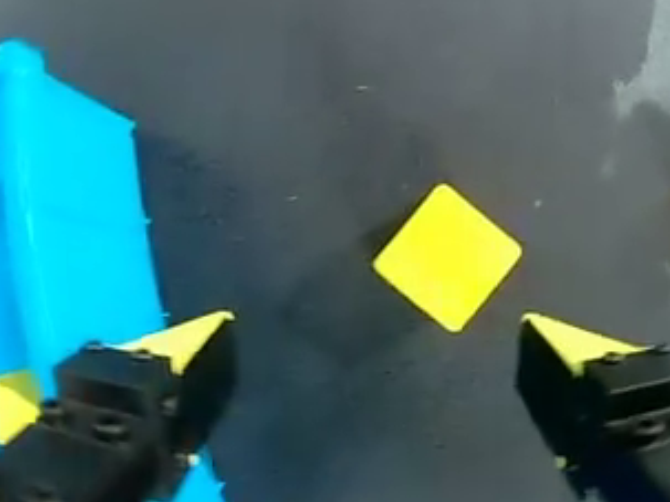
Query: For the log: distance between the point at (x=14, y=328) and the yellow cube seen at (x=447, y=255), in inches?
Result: ~7.2 in.
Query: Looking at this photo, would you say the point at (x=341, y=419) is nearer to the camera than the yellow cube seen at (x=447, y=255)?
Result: No.
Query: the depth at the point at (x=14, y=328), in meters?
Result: ~0.170 m.
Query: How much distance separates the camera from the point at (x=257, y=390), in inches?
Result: ~6.3 in.
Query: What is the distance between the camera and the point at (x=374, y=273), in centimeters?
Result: ~15.5 cm.
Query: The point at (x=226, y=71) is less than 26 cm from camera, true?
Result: Yes.
